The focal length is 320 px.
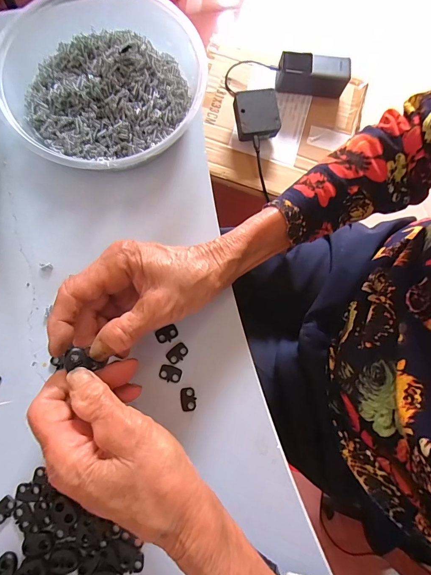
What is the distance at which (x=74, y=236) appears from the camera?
11.64 inches

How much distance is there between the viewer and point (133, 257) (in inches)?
8.88

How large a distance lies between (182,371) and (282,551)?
15.0 centimetres

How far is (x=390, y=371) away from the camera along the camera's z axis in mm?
320

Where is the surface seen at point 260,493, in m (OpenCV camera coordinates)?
(0.035, 0.160, 0.259)

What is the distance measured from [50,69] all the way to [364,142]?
30.6 centimetres

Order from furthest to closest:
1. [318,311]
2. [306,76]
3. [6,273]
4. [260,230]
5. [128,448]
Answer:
[306,76] > [318,311] > [6,273] > [260,230] > [128,448]

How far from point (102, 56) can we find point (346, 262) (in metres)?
0.348

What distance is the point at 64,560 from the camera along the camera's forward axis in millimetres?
239

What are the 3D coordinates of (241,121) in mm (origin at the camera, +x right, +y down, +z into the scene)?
(45, -295, 564)

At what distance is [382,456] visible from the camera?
1.059 feet

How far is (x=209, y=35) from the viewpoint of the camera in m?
1.410

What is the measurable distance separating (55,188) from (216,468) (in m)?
0.282

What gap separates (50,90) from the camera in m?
0.293

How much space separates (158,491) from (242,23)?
1.790 meters

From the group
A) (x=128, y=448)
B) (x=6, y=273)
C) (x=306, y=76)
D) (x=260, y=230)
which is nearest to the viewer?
(x=128, y=448)

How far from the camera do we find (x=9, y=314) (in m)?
0.279

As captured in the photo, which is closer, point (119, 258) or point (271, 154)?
point (119, 258)

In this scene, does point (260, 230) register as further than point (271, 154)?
No

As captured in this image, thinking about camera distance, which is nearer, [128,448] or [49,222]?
[128,448]

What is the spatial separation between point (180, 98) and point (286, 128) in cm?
38.4

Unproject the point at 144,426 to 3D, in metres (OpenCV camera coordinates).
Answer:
(-0.041, 0.079, 0.188)

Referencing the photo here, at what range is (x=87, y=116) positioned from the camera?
0.978ft
